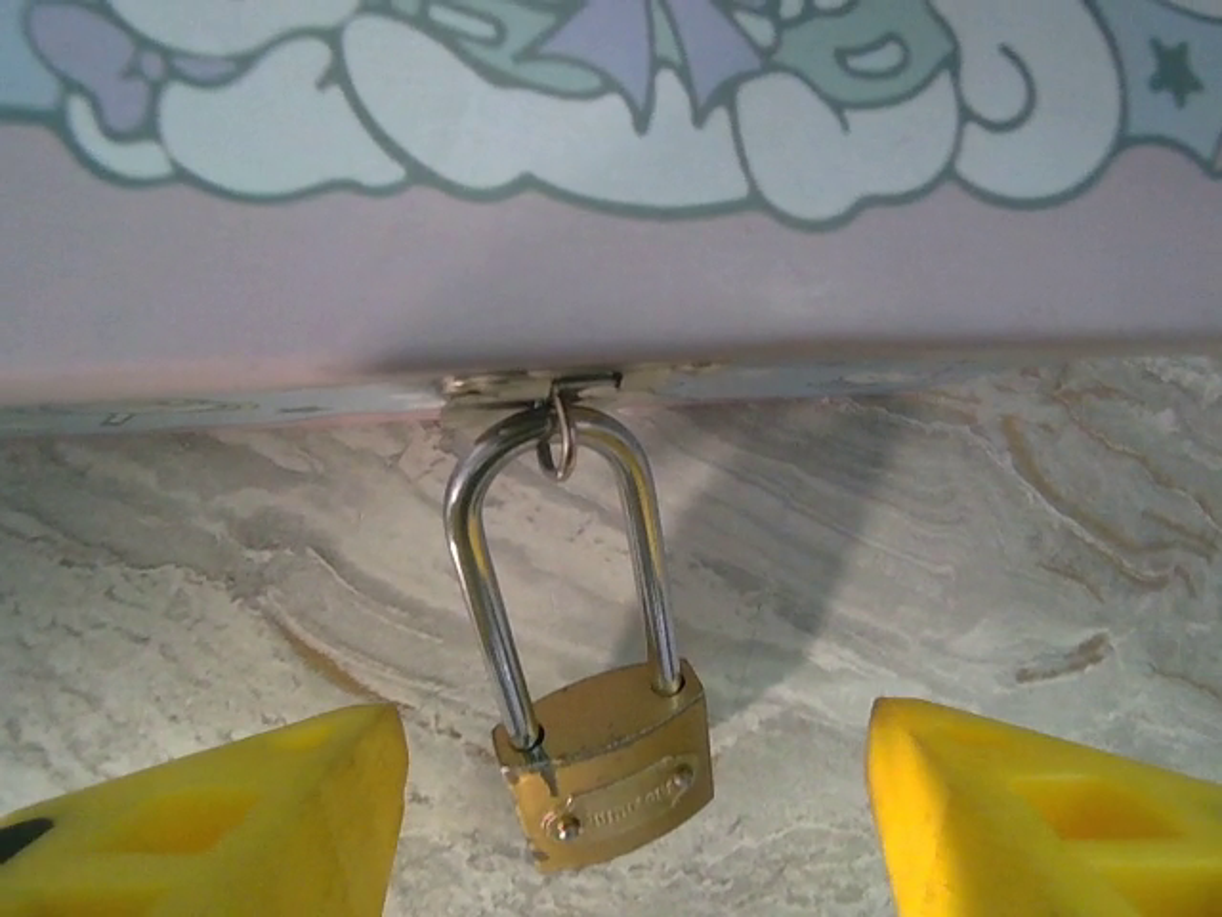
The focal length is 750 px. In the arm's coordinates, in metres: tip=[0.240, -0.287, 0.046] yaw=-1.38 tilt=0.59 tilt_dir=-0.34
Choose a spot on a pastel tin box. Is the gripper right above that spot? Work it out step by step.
Pastel tin box: at (611, 230)
Spot straight below the gripper: (609, 721)
Error right in the picture ≈ -0.015 m
Error up in the picture ≈ 0.048 m
Picture right, in the arm's axes = (cos(yaw), sin(yaw)) = (cos(-1.38), sin(-1.38)) = (0.190, -0.982)
Picture up, in the arm's axes = (-sin(yaw), cos(yaw)) = (0.982, 0.190)
Move = error right * picture right + error up * picture up = -0.015 * (0.190, -0.982) + 0.048 * (0.982, 0.190) = (0.044, 0.024) m
Goal = tip + move = (0.240, -0.287) + (0.044, 0.024) = (0.284, -0.263) m
Distance to move = sqrt(0.044^2 + 0.024^2) = 0.050 m
Lined up (within 0.02 m)? 0.050 >= 0.02, so no
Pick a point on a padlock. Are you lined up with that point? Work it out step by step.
Padlock: at (604, 747)
Spot straight below the gripper: (609, 721)
Error right in the picture ≈ -0.001 m
Error up in the picture ≈ -0.003 m
Picture right, in the arm's axes = (cos(yaw), sin(yaw)) = (cos(-1.38), sin(-1.38)) = (0.190, -0.982)
Picture up, in the arm's axes = (-sin(yaw), cos(yaw)) = (0.982, 0.190)
Move = error right * picture right + error up * picture up = -0.001 * (0.190, -0.982) + (-0.003) * (0.982, 0.190) = (-0.003, 0.000) m
Goal = tip + move = (0.240, -0.287) + (-0.003, 0.000) = (0.237, -0.287) m
Distance to move = sqrt((-0.003)^2 + 0.000^2) = 0.003 m
Lined up (within 0.02 m)? 0.003 < 0.02, so yes
